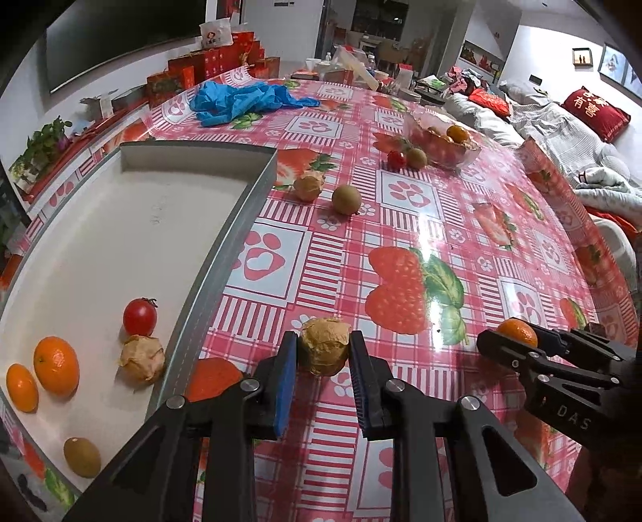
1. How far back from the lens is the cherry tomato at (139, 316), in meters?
0.111 meters
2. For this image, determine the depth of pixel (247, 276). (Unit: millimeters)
163 millimeters
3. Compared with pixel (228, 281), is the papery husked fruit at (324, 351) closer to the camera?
Yes
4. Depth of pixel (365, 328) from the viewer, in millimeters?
154 millimeters
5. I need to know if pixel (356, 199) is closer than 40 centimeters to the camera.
Yes
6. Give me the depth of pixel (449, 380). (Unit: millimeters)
139 millimeters
